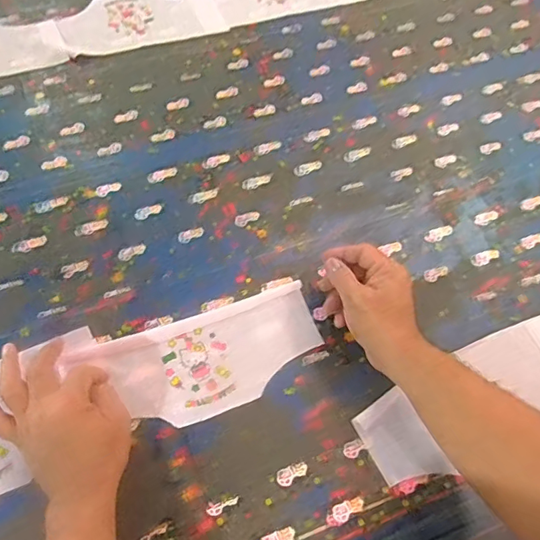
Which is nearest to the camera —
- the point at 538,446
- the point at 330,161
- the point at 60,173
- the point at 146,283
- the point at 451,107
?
the point at 538,446

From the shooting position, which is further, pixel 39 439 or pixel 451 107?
pixel 451 107

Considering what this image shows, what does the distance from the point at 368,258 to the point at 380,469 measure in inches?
8.76

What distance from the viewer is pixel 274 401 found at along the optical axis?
0.51m

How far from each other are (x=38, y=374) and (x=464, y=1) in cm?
93.1

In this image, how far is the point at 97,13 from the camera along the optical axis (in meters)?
0.79

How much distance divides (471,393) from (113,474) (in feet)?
1.07

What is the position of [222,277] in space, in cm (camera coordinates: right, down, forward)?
(-5.9, 0.9, 58.0)

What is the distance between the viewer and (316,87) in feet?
2.53

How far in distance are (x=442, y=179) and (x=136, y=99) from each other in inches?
17.63

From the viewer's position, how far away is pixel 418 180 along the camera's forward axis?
0.70 meters

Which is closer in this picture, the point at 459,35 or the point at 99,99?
the point at 99,99

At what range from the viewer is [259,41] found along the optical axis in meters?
0.81

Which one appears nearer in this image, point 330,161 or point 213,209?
point 213,209

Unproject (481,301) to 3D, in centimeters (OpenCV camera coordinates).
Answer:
(25.4, 4.0, 61.8)

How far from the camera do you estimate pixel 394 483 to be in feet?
1.61

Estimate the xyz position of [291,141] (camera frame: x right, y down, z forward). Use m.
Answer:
(0.027, -0.179, 0.705)

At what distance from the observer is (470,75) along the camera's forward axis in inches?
32.41

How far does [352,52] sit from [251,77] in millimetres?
175

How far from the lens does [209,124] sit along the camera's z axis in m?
0.70

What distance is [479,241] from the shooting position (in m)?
0.66

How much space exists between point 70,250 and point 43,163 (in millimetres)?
144

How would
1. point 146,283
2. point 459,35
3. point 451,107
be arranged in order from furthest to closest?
point 459,35 > point 451,107 > point 146,283
